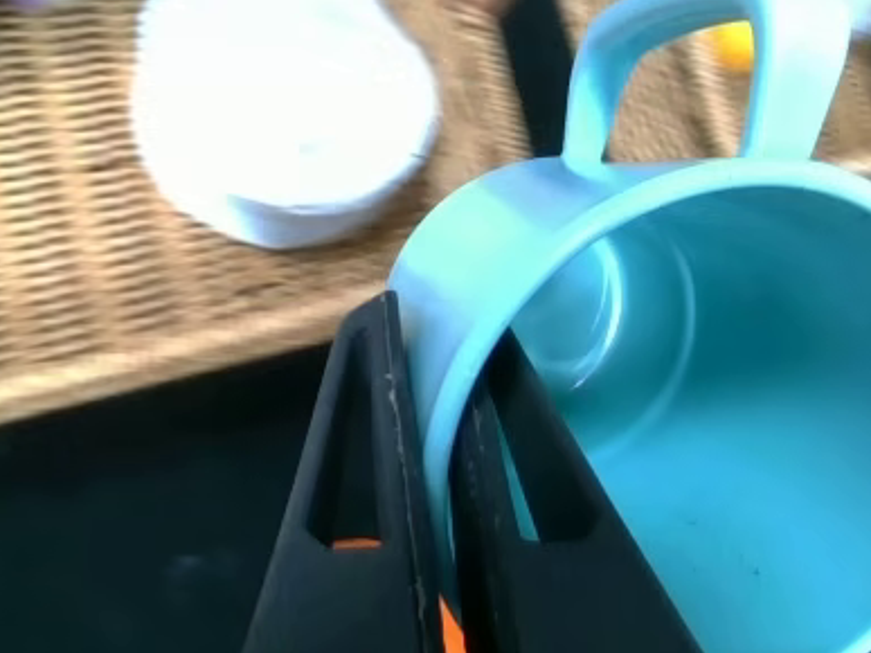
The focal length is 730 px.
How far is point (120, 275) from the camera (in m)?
0.268
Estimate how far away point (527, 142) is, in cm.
32.8
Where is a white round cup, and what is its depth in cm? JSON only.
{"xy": [289, 88], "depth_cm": 24.7}
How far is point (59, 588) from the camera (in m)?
0.252
